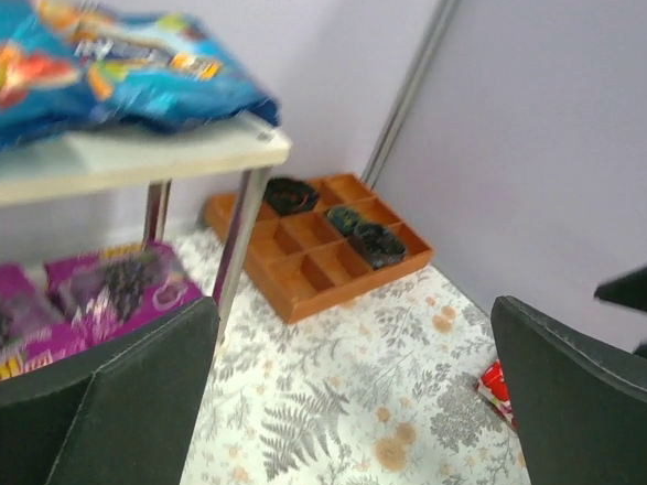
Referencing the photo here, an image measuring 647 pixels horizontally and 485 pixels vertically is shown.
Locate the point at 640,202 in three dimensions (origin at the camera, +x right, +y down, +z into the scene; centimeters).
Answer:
(50.7, -6.4, 71.1)

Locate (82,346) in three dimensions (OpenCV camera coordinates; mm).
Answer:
(-225, 98, 462)

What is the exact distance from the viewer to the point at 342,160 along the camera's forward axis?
1.011m

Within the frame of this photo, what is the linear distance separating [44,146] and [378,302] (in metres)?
0.597

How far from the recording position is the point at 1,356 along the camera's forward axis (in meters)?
0.436

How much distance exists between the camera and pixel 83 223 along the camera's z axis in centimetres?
70.5

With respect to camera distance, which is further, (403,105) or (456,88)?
(403,105)

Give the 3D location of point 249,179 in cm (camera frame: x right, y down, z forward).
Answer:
(-6.5, -5.7, 43.4)

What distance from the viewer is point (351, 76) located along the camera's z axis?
853mm

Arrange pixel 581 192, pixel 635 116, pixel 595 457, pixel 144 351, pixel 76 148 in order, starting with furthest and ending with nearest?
pixel 581 192
pixel 635 116
pixel 76 148
pixel 144 351
pixel 595 457

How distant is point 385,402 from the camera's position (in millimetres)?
668

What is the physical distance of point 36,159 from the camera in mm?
305

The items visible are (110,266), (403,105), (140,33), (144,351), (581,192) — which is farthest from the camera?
(403,105)

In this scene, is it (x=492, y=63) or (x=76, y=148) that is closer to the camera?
(x=76, y=148)

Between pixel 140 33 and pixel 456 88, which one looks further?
pixel 456 88

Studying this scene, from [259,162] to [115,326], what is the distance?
242 millimetres

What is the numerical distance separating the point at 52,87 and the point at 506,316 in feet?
0.884

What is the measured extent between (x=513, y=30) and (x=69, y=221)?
0.771m

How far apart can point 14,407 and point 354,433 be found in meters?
0.602

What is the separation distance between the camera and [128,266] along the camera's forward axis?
0.541 m

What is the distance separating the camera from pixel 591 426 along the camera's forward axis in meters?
0.083

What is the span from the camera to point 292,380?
652 mm

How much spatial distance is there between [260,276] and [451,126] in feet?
1.602
